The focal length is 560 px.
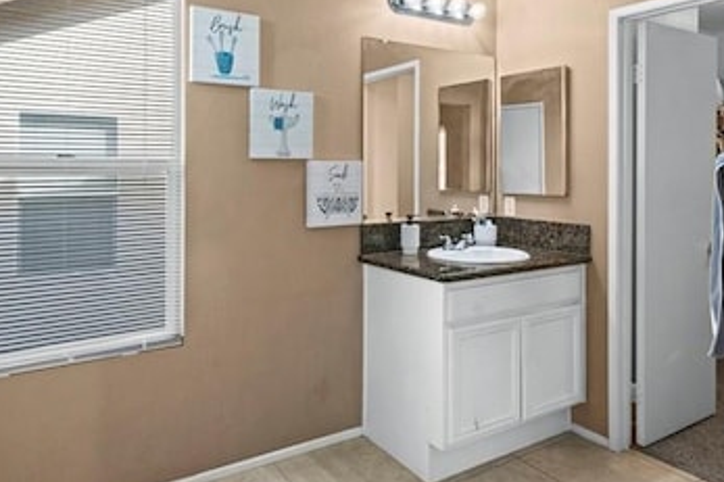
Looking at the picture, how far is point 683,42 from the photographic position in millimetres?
2970

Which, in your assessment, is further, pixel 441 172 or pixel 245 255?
pixel 441 172

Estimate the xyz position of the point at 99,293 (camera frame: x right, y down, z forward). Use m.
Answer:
(-1.08, 0.20, 2.21)

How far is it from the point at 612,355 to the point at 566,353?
22 centimetres

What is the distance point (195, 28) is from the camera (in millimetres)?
2250

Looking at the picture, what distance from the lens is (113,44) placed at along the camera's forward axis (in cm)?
211

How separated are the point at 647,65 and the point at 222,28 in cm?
208

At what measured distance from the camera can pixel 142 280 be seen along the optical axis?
7.60 feet

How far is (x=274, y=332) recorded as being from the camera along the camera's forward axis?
2.67 meters

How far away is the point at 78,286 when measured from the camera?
2.16m

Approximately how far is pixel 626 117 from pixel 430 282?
1327 mm

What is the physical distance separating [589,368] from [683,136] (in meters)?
1.30

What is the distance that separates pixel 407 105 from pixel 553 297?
122 centimetres

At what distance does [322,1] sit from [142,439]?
2152mm

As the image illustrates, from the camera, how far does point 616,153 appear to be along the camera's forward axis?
2.85 m

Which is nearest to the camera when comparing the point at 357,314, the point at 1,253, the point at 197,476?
the point at 1,253

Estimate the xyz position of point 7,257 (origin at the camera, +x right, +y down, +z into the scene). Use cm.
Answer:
(-134, 6, 199)

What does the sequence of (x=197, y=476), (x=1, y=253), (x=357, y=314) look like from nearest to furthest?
(x=1, y=253) → (x=197, y=476) → (x=357, y=314)

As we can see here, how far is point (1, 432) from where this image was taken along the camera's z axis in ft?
6.69

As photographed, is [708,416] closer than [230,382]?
No

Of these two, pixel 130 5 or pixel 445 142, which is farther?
pixel 445 142

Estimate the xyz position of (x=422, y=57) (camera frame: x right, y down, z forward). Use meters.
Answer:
(0.32, -1.02, 3.02)

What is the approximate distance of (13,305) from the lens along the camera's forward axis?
2.03 metres
